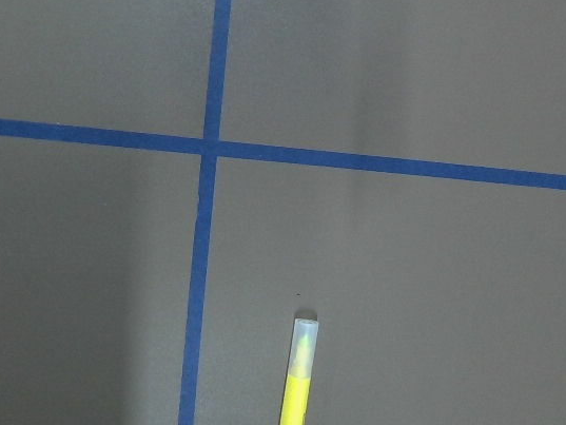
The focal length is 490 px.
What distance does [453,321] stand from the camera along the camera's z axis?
13.16 inches

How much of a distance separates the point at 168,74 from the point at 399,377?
9.88 inches

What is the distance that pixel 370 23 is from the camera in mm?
320

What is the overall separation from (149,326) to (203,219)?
77 mm

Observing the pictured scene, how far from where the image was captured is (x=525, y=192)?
0.338 metres

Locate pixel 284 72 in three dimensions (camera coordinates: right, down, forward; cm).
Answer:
(0.1, -9.0, 31.4)

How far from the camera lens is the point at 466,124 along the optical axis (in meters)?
0.331

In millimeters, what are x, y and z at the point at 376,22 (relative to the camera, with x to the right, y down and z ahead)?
(61, -124, 321)

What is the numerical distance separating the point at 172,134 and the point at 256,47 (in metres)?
0.077

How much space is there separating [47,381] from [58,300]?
5.2cm

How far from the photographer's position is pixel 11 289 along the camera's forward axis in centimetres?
29.7

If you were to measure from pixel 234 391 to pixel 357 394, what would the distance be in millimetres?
83

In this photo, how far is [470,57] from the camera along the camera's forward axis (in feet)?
1.081

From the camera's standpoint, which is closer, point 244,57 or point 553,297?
point 244,57

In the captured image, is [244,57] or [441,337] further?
[441,337]

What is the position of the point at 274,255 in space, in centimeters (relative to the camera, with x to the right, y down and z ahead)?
(-0.6, 2.8, 31.7)

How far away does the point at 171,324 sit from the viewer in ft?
1.017

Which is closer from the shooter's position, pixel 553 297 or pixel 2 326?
pixel 2 326

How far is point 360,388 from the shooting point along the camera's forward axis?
32.7 cm

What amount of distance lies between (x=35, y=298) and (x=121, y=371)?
0.071 m

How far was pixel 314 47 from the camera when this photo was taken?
316 millimetres
